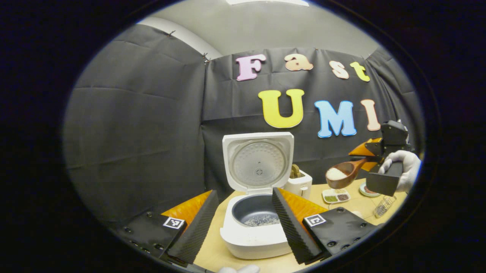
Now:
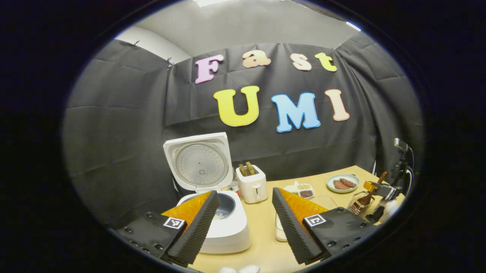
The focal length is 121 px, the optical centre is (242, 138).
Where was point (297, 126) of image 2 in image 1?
[336, 133]
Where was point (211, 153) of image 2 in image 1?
[274, 153]
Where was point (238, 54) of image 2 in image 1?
[279, 55]
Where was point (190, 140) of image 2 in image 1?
[254, 137]
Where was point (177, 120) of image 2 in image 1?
[216, 115]
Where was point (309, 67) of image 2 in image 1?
[346, 76]
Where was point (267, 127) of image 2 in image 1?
[308, 132]
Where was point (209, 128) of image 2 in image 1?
[252, 127]
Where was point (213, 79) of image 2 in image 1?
[256, 78]
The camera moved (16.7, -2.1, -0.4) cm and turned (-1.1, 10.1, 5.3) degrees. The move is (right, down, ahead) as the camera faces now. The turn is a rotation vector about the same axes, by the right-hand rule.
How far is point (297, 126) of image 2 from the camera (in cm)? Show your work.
In image 1: (336, 133)
Lens distortion: too large to triangulate
Depth ≈ 85.2 cm
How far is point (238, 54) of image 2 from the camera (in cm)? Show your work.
In image 1: (279, 55)
Lens distortion: too large to triangulate
Depth ≈ 93.1 cm
